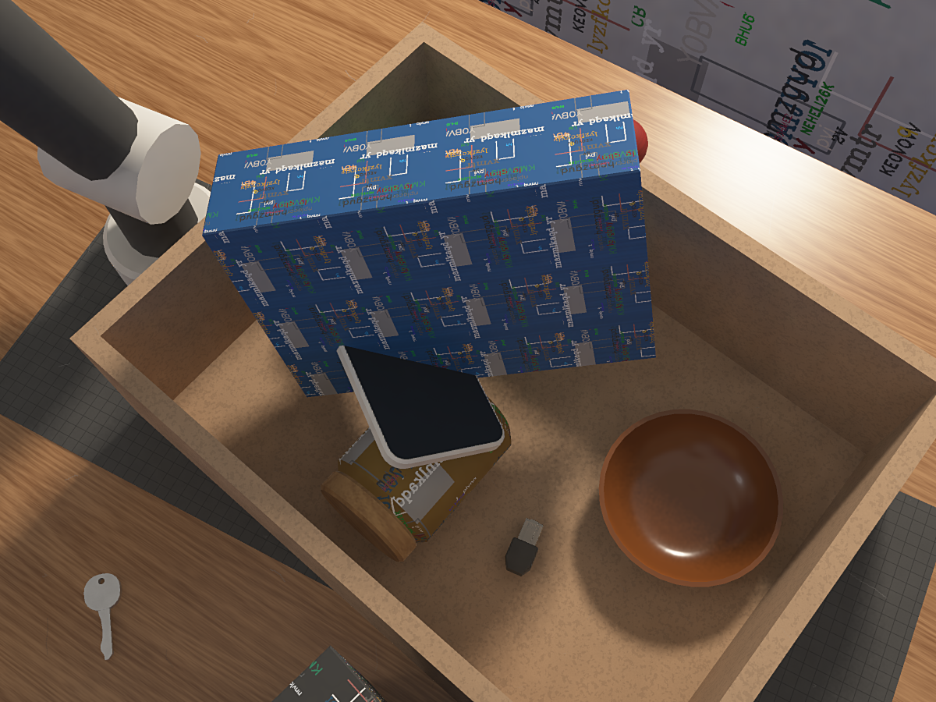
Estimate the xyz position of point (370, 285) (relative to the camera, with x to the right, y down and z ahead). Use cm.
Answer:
(-5.1, -3.4, 50.7)

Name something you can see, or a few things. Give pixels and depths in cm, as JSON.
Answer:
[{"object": "plug", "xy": [523, 548], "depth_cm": 60.0}, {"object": "bowl", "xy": [691, 498], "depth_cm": 62.1}]

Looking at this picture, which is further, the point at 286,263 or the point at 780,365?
the point at 780,365

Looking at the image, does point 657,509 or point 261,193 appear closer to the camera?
point 261,193

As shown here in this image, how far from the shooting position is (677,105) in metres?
0.758

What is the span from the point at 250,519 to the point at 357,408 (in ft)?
0.327

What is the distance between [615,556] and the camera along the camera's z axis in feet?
2.003

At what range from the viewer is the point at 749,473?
616 mm

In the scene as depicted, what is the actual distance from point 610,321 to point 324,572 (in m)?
0.209

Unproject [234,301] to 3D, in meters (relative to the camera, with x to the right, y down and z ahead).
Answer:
(-0.154, -0.033, 0.644)

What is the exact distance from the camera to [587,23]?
1064 mm

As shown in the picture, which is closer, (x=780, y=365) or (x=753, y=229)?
(x=780, y=365)

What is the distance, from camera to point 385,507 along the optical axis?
21.96 inches

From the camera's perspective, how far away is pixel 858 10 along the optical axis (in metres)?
0.858

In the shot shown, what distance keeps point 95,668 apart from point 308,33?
1.654 feet

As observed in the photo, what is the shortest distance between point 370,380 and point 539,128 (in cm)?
17.0

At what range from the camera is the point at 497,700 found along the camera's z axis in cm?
46.6

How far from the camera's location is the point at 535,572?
0.607 meters
